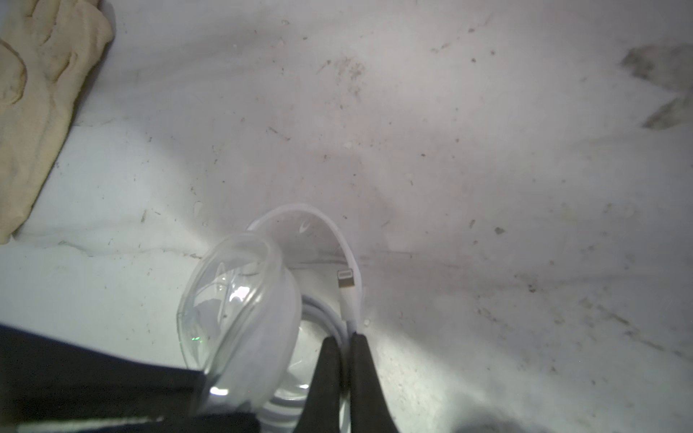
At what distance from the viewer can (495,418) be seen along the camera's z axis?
10.3cm

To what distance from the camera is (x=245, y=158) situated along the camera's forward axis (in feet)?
0.473

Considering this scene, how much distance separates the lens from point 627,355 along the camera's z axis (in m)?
0.090

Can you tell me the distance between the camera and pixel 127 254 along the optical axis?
180mm

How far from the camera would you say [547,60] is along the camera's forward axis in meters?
0.097

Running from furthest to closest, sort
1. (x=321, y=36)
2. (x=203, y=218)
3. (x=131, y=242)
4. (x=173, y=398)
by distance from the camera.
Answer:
(x=131, y=242)
(x=203, y=218)
(x=321, y=36)
(x=173, y=398)

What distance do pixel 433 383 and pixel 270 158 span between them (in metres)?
0.134

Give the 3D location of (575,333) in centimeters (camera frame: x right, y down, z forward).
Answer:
(9.1, 4.5, 9.5)

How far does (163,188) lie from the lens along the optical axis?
0.548 feet

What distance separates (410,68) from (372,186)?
0.177ft

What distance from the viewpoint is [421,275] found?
0.113m

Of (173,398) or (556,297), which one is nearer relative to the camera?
(173,398)

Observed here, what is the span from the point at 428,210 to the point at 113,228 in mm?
228

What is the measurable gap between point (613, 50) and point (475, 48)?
0.154ft

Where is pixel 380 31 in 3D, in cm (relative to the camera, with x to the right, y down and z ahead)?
(1.9, -8.2, 11.8)

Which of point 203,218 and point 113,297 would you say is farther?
point 113,297

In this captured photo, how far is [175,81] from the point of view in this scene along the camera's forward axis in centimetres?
16.3
